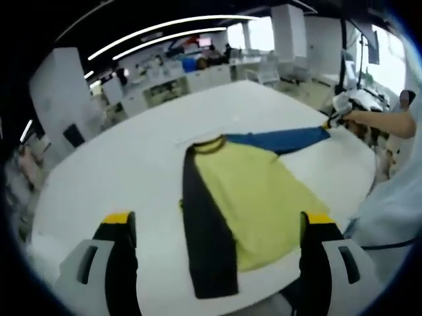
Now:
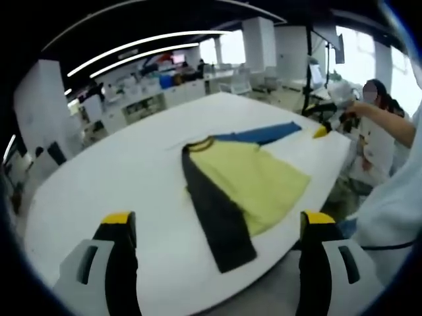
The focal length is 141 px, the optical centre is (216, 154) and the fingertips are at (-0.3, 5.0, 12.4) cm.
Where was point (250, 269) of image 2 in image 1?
[229, 303]
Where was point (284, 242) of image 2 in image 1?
[272, 284]
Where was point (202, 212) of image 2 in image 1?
[190, 232]
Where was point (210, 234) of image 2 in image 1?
[194, 259]
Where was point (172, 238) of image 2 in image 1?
[158, 251]
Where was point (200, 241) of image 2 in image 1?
[182, 263]
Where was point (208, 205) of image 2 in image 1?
[200, 223]
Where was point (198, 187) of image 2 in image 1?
[192, 202]
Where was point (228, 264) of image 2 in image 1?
[207, 292]
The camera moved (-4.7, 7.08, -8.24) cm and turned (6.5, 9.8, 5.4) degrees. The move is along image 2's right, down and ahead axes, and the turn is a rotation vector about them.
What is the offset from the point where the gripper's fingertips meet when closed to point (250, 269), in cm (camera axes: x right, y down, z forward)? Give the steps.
Same point in image 1: (229, 303)
Lens distortion: too large to triangulate
Estimated depth ≈ 20.8 cm
Right of the camera ≈ 7.0 cm
Down from the camera ≈ 23.8 cm
Offset = (right, down, depth) - fingertips = (7.0, 23.8, 20.8) - (-0.3, 5.0, 12.4) = (7.3, 18.8, 8.4) cm
Between the fingers? no
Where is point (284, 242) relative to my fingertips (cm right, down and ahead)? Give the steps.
Same point in image 1: (272, 284)
Lens distortion: too large to triangulate
Estimated depth ≈ 24.2 cm
Right of the camera ≈ 15.3 cm
Down from the camera ≈ 20.0 cm
Offset = (right, down, depth) - fingertips = (15.3, 20.0, 24.2) - (-0.3, 5.0, 12.4) = (15.6, 15.0, 11.8) cm
Between the fingers? no
